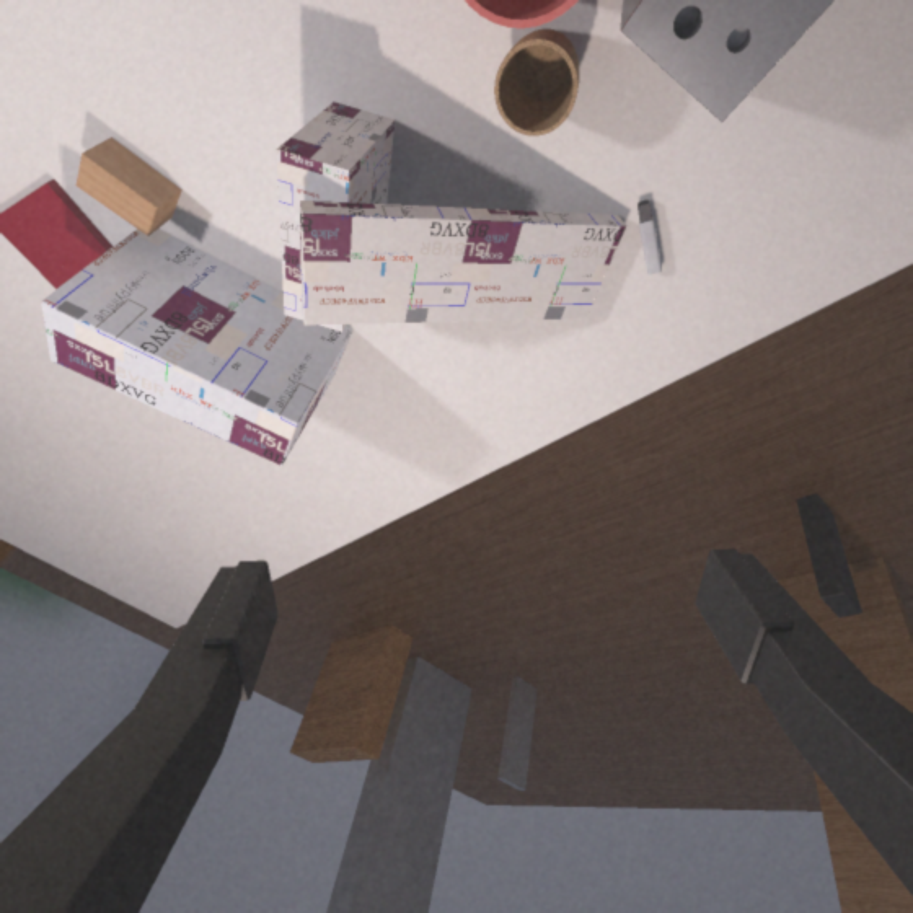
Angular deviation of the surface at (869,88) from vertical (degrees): 90
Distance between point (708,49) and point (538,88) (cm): 11.3
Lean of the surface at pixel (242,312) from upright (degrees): 0
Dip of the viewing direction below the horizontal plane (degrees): 42
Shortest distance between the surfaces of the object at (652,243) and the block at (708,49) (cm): 7.0
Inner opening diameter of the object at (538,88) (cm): 4.1
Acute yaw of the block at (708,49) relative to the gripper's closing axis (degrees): 60
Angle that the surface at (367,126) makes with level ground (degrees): 90
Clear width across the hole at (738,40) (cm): 1.0
